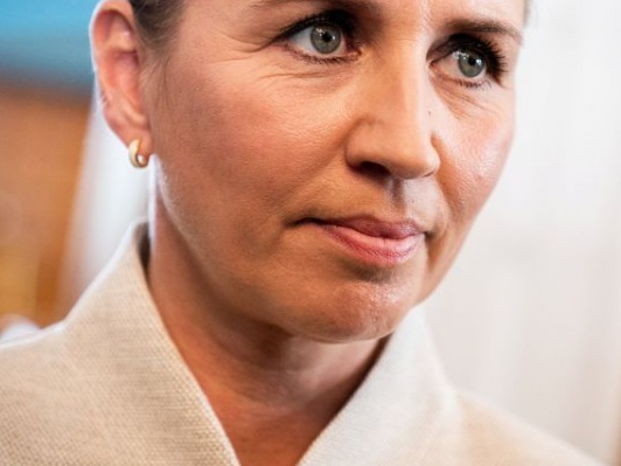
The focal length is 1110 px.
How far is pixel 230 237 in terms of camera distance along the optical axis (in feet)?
2.93

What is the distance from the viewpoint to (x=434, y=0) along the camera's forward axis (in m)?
0.87

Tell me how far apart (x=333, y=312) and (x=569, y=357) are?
1.73 m

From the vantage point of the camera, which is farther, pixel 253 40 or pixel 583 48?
pixel 583 48

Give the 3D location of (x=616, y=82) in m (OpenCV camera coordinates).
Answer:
(0.68, -0.33, 2.41)

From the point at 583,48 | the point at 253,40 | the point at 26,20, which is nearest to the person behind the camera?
the point at 253,40

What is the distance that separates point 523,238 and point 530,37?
0.46m

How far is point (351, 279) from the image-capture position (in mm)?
859

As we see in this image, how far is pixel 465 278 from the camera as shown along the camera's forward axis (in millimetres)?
2520

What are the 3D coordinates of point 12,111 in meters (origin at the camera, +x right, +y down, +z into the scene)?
(-0.77, -0.32, 2.94)

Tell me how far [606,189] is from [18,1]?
5.23 feet

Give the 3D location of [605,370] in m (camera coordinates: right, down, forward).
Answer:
(0.65, 0.30, 2.41)

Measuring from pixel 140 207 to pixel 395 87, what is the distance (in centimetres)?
193

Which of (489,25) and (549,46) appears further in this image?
(549,46)

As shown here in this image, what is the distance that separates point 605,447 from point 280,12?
5.77 ft

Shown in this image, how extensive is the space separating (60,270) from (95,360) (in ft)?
6.79

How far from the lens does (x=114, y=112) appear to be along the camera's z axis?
101cm

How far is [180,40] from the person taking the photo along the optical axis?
0.94 m

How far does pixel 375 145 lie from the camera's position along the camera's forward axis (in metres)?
0.83

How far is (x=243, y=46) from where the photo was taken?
0.89 metres

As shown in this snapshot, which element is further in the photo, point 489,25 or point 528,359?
point 528,359

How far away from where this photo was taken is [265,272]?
88cm

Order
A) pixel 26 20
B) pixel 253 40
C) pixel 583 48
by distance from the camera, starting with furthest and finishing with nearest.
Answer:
pixel 26 20 → pixel 583 48 → pixel 253 40
